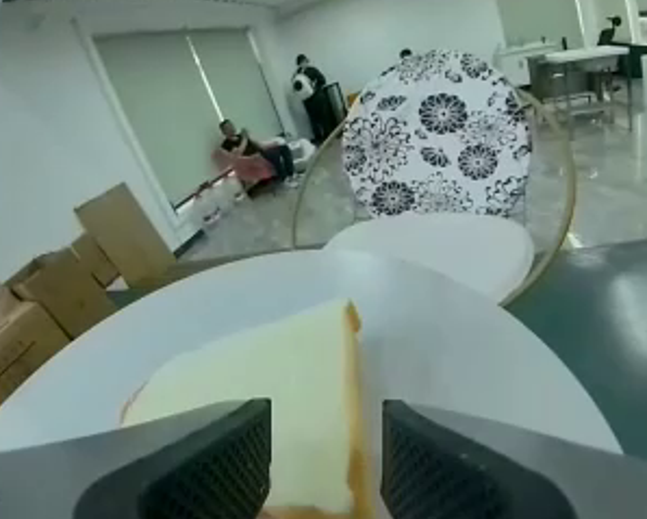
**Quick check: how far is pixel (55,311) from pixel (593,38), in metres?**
Pixel (55,311) and pixel (593,38) sit about 6.88 metres from each other.

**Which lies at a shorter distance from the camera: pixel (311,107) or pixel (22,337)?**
Comparing how far pixel (311,107) and pixel (22,337) are from the camera, the nearer is pixel (22,337).

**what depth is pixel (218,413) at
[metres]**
The distance from the camera to pixel (218,413) is 0.09 metres.

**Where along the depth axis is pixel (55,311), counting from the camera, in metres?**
The camera is separated from pixel (55,311) by 1.44 metres.

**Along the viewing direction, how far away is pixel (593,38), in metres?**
The distance between the lens and pixel (593,38) is 3.49 metres.

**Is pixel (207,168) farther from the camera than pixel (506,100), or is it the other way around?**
As for pixel (207,168) and pixel (506,100), the farther away is pixel (207,168).

